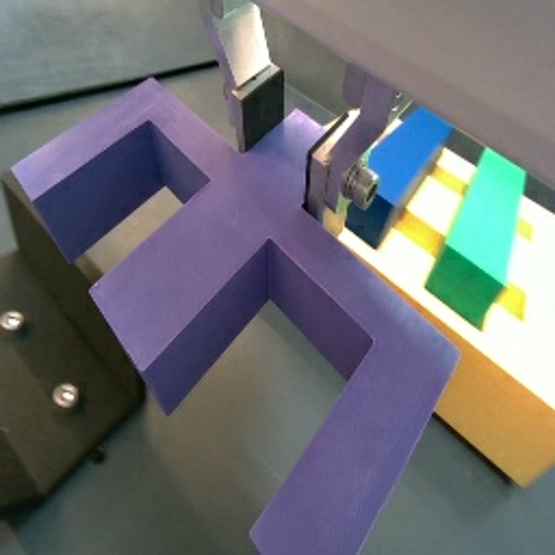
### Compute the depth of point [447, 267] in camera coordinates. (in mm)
The camera is 203 mm from point [447, 267].

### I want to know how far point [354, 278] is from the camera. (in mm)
108 mm.

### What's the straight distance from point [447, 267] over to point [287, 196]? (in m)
That's roughly 0.129 m.

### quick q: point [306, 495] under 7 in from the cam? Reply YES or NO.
YES

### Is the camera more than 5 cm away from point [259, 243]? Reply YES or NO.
YES

